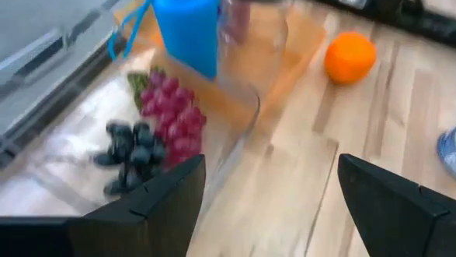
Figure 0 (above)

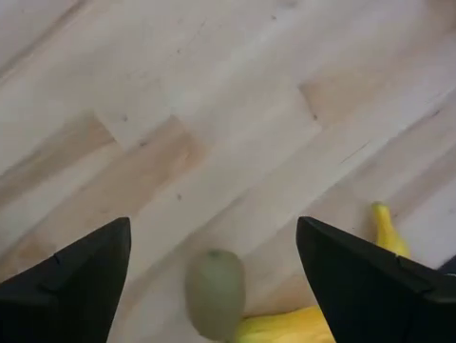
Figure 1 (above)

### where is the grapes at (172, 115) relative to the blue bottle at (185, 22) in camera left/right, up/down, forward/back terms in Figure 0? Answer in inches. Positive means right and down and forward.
(-0.7, +3.9, +0.7)

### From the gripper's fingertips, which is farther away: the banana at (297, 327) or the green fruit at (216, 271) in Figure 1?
banana

